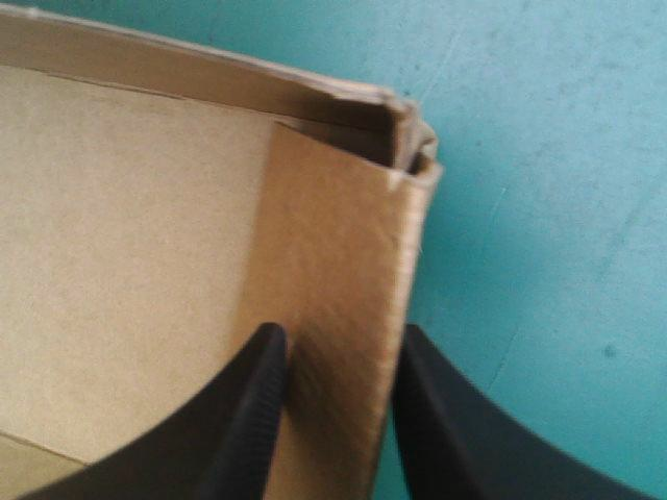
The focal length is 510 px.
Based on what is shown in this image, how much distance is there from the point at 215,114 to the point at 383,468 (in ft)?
0.509

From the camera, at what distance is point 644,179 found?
17.3 centimetres

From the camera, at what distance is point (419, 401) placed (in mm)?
92

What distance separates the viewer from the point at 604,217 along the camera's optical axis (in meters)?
0.177

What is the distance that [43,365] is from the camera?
23.4cm

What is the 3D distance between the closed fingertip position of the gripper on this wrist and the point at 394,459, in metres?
0.111

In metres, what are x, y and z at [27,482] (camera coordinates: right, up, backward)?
(-0.138, -0.117, -0.234)

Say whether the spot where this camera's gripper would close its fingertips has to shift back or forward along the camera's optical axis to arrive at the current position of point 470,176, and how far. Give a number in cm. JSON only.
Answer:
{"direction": "forward", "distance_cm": 6.3}

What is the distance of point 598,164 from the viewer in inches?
6.89

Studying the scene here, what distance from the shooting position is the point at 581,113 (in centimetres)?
17.4

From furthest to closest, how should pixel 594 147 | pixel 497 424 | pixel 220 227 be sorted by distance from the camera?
pixel 220 227 > pixel 594 147 > pixel 497 424

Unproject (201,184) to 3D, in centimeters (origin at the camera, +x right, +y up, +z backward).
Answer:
(-5.0, 1.6, -19.9)

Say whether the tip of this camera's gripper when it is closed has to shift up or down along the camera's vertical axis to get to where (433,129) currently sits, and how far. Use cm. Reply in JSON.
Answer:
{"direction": "up", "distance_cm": 6.7}

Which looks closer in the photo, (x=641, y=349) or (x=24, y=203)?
(x=641, y=349)

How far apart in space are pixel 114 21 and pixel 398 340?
0.586 ft

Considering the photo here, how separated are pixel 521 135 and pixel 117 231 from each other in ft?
0.532

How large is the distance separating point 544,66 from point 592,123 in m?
0.025

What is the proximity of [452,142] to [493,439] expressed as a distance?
127mm

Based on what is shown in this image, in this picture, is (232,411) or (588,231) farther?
(588,231)

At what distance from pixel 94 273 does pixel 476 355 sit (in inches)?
6.31

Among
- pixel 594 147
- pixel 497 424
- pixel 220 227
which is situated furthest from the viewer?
pixel 220 227

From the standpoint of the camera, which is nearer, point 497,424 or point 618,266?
point 497,424

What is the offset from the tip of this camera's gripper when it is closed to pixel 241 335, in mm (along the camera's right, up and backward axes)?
(-37, -12, -81)

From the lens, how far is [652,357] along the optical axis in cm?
18.1

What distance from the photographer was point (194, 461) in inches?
2.63

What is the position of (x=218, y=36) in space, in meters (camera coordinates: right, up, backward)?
(-0.043, 0.072, -0.197)

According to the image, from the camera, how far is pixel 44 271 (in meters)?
0.226
